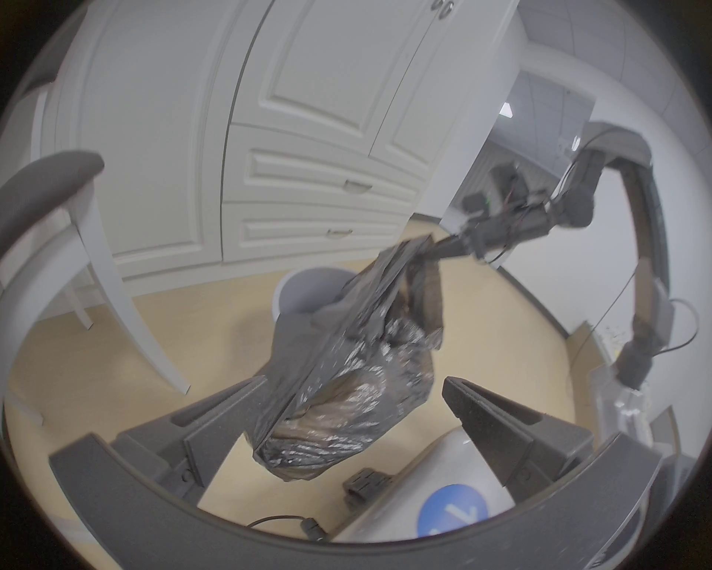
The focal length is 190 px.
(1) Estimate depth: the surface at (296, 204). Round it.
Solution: 20 inches
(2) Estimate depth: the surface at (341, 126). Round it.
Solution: 16 inches
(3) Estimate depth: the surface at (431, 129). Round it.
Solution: 22 inches
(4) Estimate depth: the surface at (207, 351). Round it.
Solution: 15 inches
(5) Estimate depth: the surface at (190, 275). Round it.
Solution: 18 inches
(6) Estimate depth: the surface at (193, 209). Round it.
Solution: 14 inches
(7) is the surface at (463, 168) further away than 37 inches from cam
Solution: Yes
